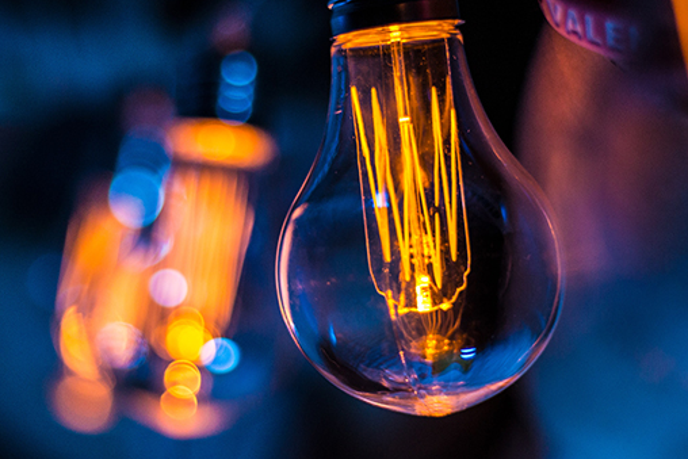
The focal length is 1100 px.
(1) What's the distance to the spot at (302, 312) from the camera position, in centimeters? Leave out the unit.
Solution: 23.6
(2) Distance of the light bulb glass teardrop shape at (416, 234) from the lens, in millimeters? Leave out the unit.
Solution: 231
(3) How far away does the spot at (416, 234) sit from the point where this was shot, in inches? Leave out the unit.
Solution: 9.1
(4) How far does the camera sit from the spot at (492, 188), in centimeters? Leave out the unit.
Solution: 23.0
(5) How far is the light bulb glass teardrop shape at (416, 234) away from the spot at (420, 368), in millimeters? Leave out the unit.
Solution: 28
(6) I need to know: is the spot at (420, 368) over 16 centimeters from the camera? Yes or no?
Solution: Yes
